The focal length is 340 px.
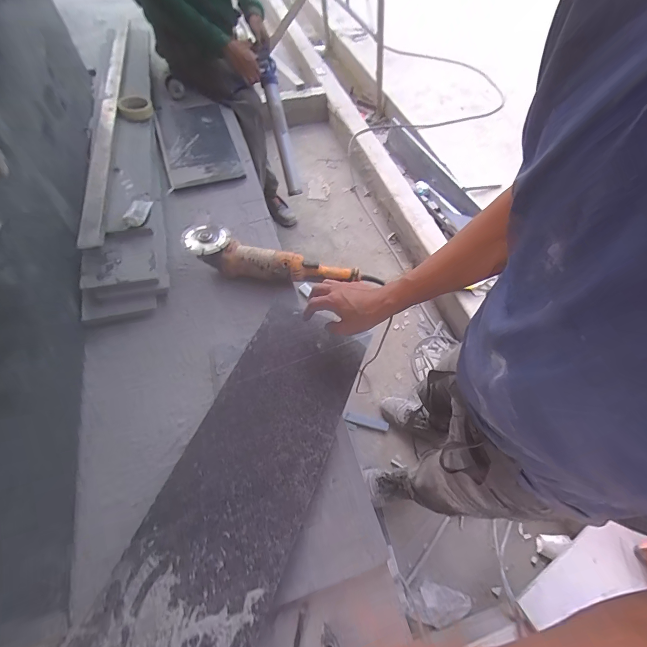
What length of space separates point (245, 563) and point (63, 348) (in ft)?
1.614

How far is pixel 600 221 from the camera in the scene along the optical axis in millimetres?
197

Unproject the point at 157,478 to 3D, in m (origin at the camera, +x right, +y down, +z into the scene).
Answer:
(-0.281, 0.263, 0.575)

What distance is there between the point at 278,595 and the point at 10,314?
0.549 meters

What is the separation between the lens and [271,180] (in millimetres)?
2018

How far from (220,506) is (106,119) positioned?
1041mm

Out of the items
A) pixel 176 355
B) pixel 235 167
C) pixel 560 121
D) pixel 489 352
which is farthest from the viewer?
pixel 235 167

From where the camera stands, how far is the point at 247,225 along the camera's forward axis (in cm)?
89.2

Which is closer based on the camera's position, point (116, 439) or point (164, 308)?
point (116, 439)

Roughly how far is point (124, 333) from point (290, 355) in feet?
1.178

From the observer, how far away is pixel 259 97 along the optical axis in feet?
4.291

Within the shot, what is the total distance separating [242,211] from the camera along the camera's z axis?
36.69 inches

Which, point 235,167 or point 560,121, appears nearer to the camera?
point 560,121

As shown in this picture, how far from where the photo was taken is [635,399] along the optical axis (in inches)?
7.44

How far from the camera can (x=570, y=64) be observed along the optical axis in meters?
0.214

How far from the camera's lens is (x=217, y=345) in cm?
70.8

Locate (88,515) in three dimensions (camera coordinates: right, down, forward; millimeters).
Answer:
(-378, 309, 545)

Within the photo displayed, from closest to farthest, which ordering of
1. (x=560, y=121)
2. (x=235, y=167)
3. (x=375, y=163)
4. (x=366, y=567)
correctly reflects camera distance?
(x=560, y=121), (x=366, y=567), (x=235, y=167), (x=375, y=163)

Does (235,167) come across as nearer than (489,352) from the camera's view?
No

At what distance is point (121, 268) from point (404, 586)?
1282 millimetres

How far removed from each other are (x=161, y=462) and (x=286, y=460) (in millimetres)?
225

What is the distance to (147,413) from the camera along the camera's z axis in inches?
24.91

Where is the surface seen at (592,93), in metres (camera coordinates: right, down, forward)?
(0.156, -0.134, 0.197)
